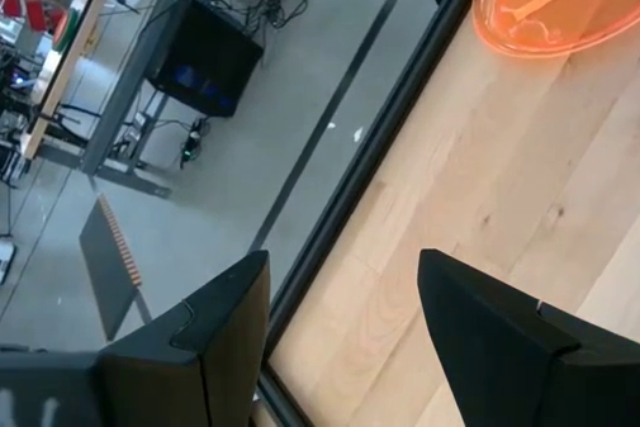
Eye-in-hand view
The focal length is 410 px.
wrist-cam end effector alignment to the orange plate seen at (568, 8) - right by 199 mm / up by 91 mm
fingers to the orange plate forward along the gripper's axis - 262 mm
